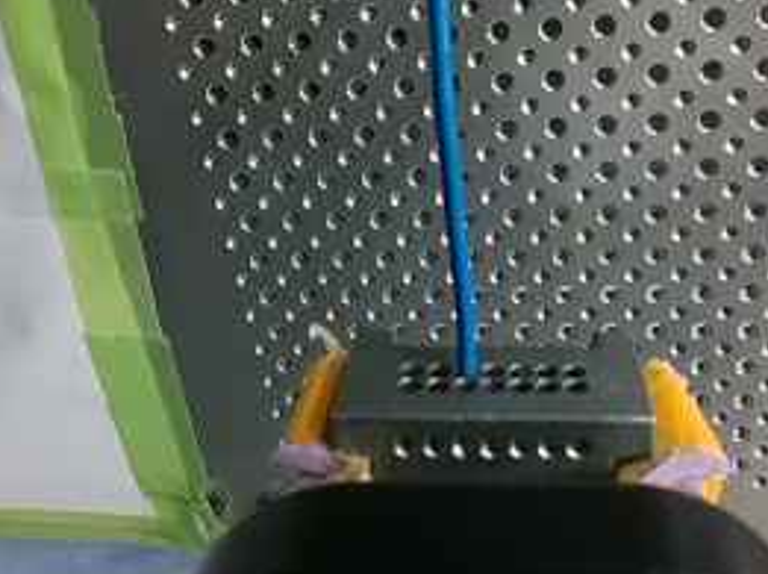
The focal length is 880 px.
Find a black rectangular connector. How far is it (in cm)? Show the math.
Location: (489, 410)
Opposite edges: (337, 401), (651, 412)
Size in the image = √((651 − 337)² + (412 − 401)²) = 314 px
Physical size ≈ 4.0 cm
Depth = focal length × physical size / size in the image = 880 × 4.0 / 314 = 11.2 cm
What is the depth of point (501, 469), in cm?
11.4
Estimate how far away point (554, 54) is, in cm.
34.3
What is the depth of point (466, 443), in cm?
11.3
